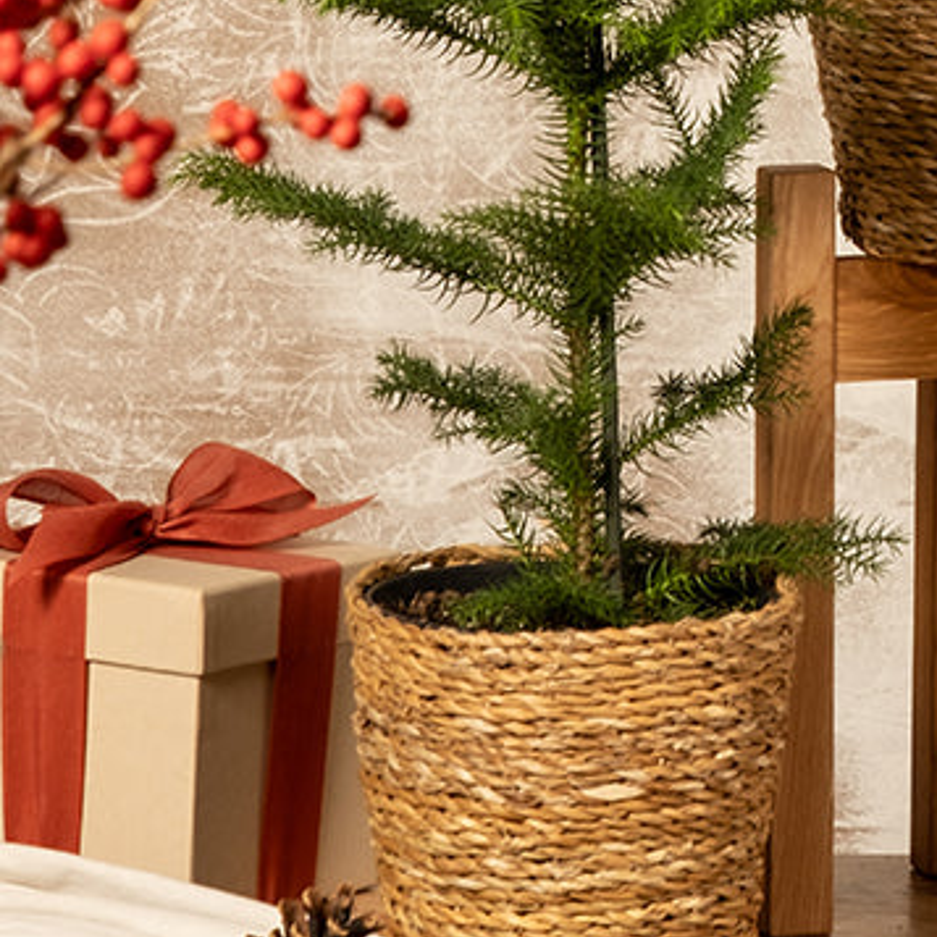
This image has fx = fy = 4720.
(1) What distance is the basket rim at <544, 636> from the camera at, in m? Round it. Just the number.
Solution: 1.79
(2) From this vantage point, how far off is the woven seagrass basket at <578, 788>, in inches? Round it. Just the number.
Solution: 71
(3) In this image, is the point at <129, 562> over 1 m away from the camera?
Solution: yes
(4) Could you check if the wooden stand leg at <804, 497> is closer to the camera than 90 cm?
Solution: no
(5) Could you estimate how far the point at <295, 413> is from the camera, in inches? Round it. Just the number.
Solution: 101
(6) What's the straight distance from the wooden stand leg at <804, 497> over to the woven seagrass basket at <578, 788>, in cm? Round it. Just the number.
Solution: 21
